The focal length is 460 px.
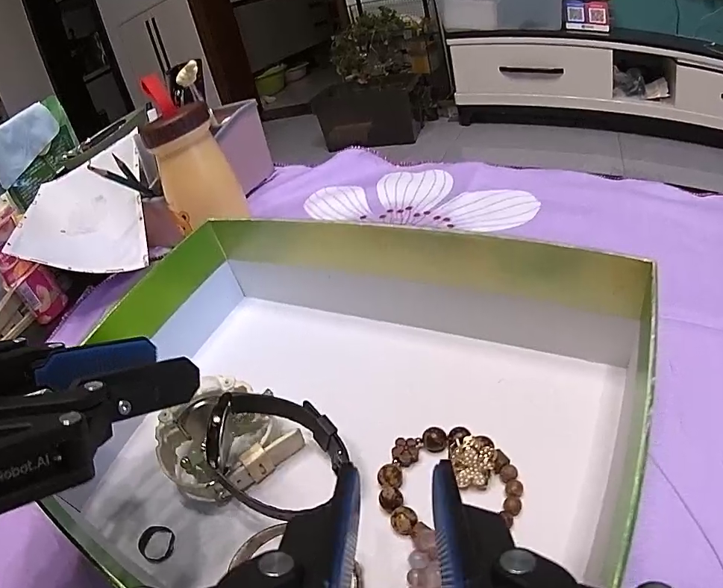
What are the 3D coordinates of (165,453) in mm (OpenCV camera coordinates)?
(-105, 80, 215)

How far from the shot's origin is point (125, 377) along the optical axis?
146 mm

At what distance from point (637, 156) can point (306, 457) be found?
157.0 cm

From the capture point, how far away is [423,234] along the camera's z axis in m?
0.23

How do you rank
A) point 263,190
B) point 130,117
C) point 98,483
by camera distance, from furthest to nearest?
point 130,117, point 263,190, point 98,483

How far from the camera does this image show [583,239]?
31.5cm

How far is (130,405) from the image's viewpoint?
146 mm

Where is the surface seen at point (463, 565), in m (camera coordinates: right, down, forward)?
(0.018, 0.050, 0.073)

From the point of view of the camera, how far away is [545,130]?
157.6 cm

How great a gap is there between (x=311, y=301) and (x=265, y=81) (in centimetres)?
307.8

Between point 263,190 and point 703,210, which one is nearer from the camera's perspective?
point 703,210

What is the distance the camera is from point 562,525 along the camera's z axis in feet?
0.53

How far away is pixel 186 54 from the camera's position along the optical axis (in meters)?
2.31

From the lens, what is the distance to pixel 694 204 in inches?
12.80

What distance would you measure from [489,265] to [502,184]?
211 mm

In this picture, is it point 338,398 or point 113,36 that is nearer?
point 338,398

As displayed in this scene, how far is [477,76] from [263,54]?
74.99 inches

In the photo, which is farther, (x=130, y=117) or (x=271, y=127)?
(x=271, y=127)

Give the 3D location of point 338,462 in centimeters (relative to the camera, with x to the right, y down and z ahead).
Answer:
(-1.1, 7.7, 20.2)

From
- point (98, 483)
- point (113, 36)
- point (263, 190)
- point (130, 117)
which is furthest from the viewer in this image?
point (113, 36)

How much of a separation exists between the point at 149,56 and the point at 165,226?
2682 mm

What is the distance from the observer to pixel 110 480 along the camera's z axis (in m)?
0.24

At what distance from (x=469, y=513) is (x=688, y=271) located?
0.912ft
